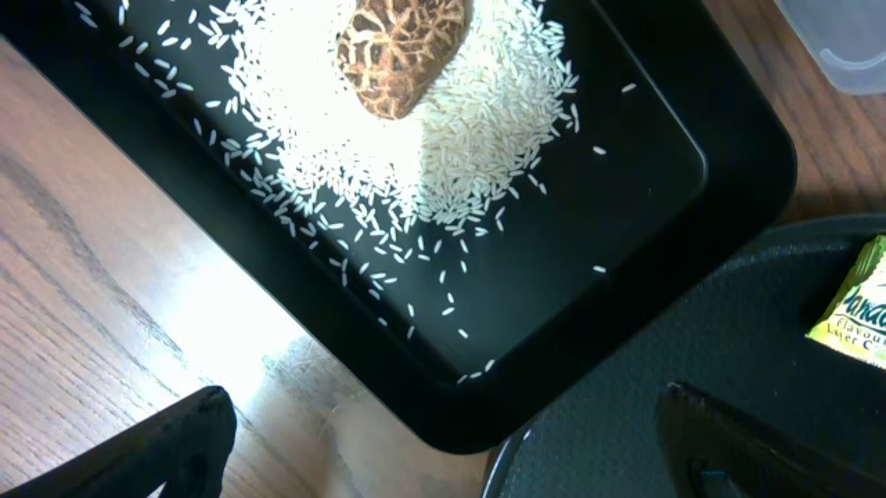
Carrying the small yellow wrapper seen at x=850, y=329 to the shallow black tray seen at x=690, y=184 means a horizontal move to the left in the frame.
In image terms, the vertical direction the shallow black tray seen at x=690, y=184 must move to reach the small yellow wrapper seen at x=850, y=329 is down.
